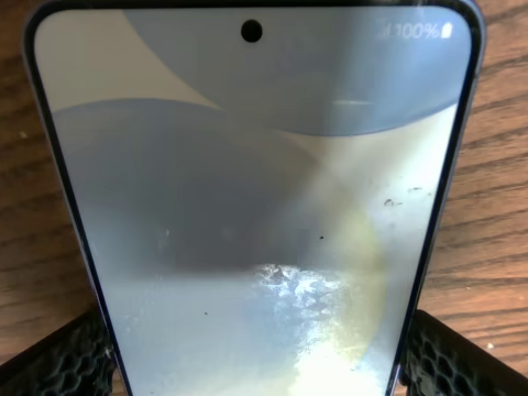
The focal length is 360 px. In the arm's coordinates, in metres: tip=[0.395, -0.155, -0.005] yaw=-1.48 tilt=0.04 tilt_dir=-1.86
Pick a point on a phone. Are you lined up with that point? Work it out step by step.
Phone: pixel (255, 119)
Going straight down, the gripper lands at: (259, 325)
Gap right in the picture: about -0.002 m
Gap up in the picture: about 0.057 m
Picture right, in the arm's axes = (cos(yaw), sin(yaw)) = (cos(-1.48), sin(-1.48)) = (0.091, -0.996)
Picture up, in the arm's axes = (-sin(yaw), cos(yaw)) = (0.996, 0.091)
Move = gap right * picture right + gap up * picture up = -0.002 * (0.091, -0.996) + 0.057 * (0.996, 0.091) = (0.057, 0.007) m
Goal = tip + move = (0.395, -0.155) + (0.057, 0.007) = (0.452, -0.148) m
Distance to move = sqrt(0.057^2 + 0.007^2) = 0.057 m
Lined up (within 0.02 m)? 0.057 >= 0.02, so no
